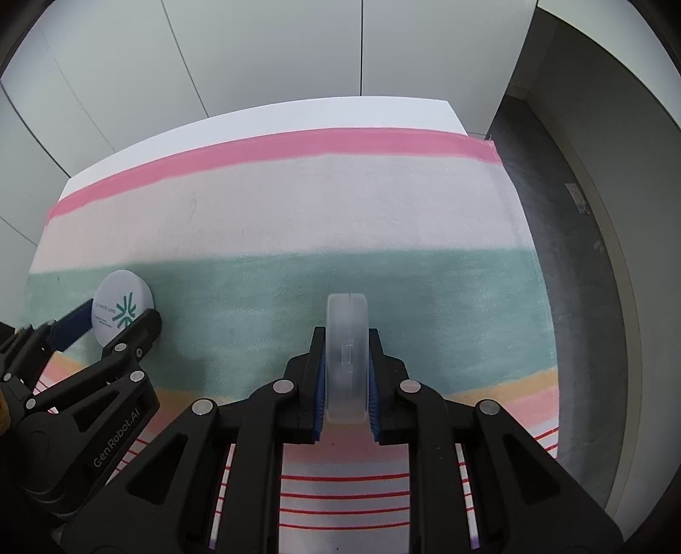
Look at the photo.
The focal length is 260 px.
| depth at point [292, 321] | 14 centimeters |
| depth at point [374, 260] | 15 centimeters |
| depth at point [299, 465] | 11 centimeters |
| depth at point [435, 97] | 63 centimeters |
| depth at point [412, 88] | 61 centimeters |
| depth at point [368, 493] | 10 centimeters |
